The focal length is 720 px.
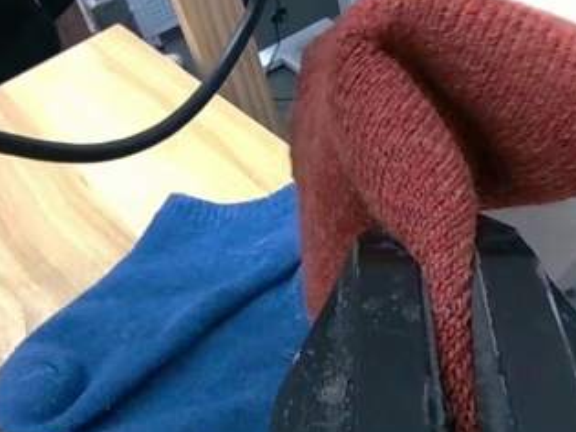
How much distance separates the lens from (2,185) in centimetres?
47.9

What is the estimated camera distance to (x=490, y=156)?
0.077 meters

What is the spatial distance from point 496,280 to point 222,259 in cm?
30.1

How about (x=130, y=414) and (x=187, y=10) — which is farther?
(x=187, y=10)

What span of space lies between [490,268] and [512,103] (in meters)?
0.017

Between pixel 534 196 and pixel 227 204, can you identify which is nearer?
pixel 534 196

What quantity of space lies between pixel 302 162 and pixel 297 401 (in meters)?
0.048

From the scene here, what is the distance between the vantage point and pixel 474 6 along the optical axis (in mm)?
70

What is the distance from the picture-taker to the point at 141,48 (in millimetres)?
566

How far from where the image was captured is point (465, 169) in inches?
2.92

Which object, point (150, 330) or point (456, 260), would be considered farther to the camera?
point (150, 330)

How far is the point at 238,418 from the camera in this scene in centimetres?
30.2

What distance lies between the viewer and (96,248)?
41.6 cm

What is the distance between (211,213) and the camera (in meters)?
0.394

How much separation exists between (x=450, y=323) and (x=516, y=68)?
0.026 m

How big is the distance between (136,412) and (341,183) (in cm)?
25.3

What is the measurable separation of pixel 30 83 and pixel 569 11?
1.815ft

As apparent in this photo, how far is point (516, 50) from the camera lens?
0.070 metres

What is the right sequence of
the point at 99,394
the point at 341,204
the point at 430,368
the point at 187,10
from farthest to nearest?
the point at 187,10 > the point at 99,394 > the point at 341,204 > the point at 430,368

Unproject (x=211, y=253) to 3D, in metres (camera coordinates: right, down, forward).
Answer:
(-0.038, 0.018, 0.374)

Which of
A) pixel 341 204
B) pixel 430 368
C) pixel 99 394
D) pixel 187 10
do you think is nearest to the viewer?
pixel 430 368

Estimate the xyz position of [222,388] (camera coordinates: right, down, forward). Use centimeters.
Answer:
(-2.7, 7.3, 31.4)

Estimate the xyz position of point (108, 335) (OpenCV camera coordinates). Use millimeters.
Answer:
(-80, 54, 341)
